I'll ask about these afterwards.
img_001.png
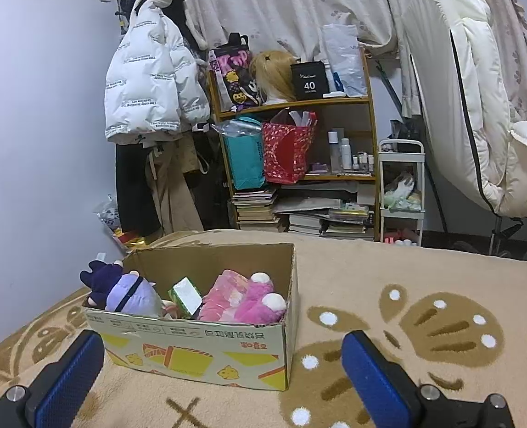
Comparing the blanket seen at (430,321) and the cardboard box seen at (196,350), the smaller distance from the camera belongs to the cardboard box.
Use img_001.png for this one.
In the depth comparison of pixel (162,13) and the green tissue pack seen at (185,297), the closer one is the green tissue pack seen at (185,297).
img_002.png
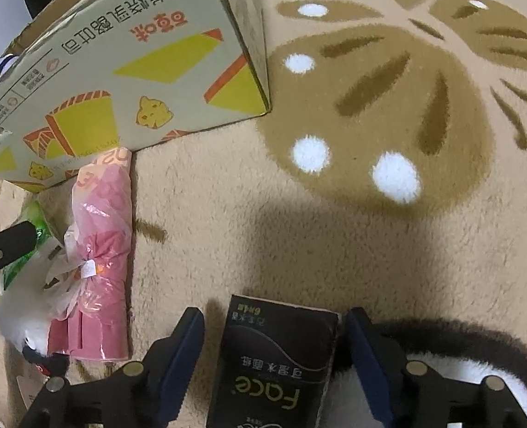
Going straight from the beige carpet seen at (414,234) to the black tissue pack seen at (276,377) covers 3.4 inches.
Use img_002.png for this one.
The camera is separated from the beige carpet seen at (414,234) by 4.7 inches.
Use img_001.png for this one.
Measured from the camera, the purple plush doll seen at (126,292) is 11.6 inches away.
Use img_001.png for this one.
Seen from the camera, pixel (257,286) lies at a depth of 10.7 inches.
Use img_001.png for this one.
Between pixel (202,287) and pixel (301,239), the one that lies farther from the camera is pixel (301,239).
